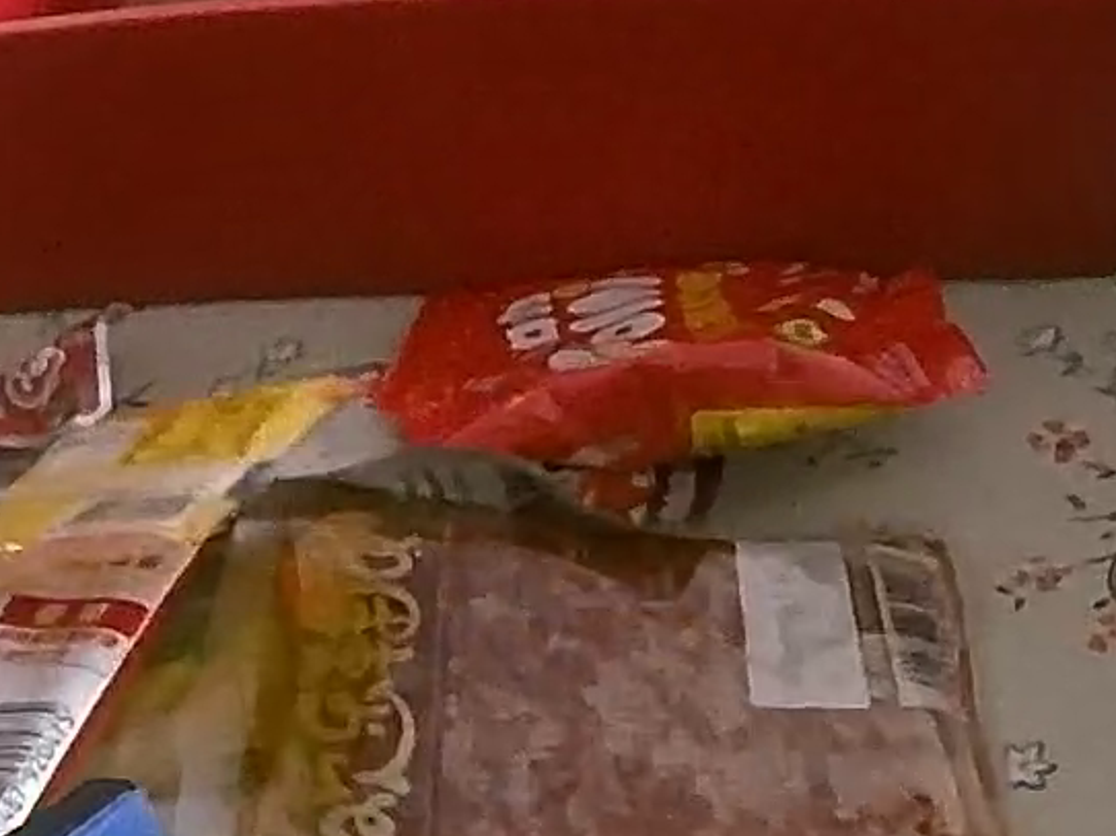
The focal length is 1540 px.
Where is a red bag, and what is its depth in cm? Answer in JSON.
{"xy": [633, 369], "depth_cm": 25.5}
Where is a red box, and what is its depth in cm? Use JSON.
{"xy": [530, 7], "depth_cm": 27.8}
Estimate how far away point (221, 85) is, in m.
0.287
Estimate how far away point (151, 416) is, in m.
0.263
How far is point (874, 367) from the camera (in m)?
0.269
